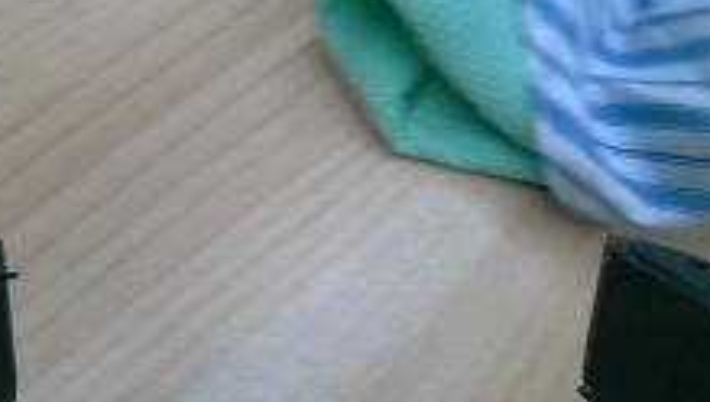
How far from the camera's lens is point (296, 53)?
18.0 cm

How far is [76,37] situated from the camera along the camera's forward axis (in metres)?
0.175

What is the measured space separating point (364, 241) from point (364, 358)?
2.6cm

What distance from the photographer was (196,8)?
18.4 cm

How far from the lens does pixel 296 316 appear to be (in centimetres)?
14.5

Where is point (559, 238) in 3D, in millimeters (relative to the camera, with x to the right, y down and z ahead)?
(43, 8, 163)

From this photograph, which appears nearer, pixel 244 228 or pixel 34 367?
pixel 34 367

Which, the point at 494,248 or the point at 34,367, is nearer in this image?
the point at 34,367

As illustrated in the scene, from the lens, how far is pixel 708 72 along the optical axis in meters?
0.170

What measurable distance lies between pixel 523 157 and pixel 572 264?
26 mm

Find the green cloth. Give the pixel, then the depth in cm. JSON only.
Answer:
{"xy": [419, 24], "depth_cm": 15.6}

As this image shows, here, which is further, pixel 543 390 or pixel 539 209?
pixel 539 209

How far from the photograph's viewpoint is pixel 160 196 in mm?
155

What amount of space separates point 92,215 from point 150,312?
27 millimetres

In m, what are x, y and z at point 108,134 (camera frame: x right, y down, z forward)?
(-0.059, -0.016, 0.161)

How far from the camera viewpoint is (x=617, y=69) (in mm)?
175

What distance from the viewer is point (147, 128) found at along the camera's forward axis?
164 millimetres

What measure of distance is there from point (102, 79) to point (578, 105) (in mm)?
110
